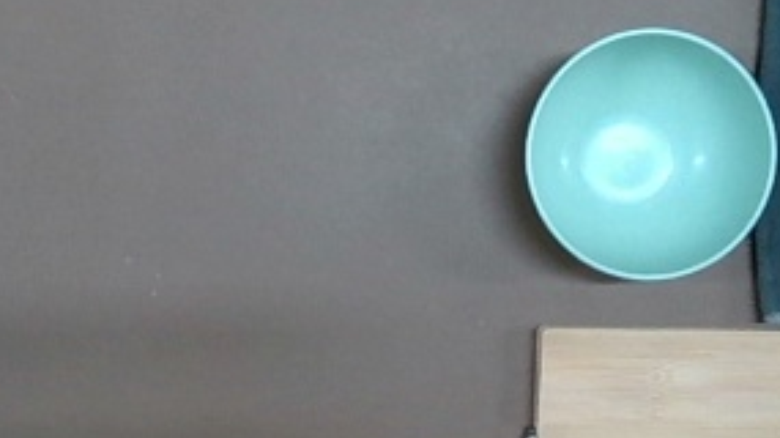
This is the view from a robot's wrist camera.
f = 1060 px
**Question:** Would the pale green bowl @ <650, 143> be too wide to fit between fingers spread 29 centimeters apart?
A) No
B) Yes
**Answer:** A

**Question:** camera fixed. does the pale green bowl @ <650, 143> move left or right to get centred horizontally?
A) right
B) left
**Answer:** B

